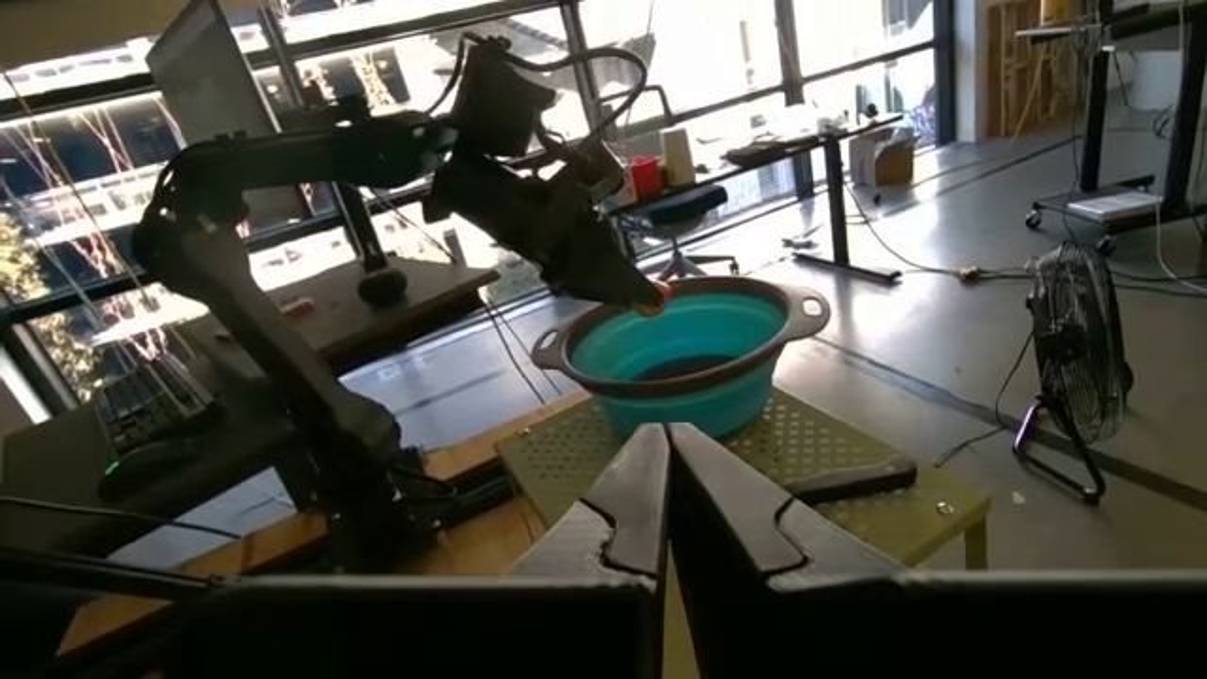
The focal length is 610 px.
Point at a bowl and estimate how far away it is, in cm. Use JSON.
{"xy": [713, 331], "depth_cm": 58.2}
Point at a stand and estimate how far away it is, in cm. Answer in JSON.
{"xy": [1062, 423], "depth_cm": 155.1}
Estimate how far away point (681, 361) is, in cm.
58.9
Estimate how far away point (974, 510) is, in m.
0.361
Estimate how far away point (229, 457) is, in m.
0.872
